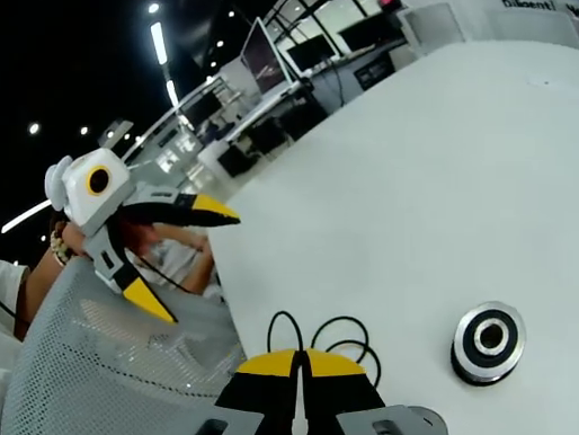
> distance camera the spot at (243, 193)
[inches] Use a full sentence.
From the lens, the spot at (243, 193) is about 19.5 inches away.
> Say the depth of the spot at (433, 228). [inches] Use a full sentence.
In this image, the depth of the spot at (433, 228) is roughly 6.5 inches.
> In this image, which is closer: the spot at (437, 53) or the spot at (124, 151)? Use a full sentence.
In the depth comparison of the spot at (437, 53) and the spot at (124, 151), the closer one is the spot at (437, 53).
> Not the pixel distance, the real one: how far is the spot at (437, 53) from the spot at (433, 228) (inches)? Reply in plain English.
Straight-line distance, the spot at (437, 53) to the spot at (433, 228): 33.2 inches.
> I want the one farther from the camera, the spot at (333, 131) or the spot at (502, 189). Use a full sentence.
Comparing the spot at (333, 131) with the spot at (502, 189), the object at greater depth is the spot at (333, 131).
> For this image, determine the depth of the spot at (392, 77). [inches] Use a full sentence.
The spot at (392, 77) lies at roughly 22.5 inches from the camera.
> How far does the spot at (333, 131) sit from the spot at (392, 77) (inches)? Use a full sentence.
From the spot at (392, 77) to the spot at (333, 131) it is 13.3 inches.
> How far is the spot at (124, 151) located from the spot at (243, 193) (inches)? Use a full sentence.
As the crow flies, the spot at (124, 151) to the spot at (243, 193) is 199.5 inches.
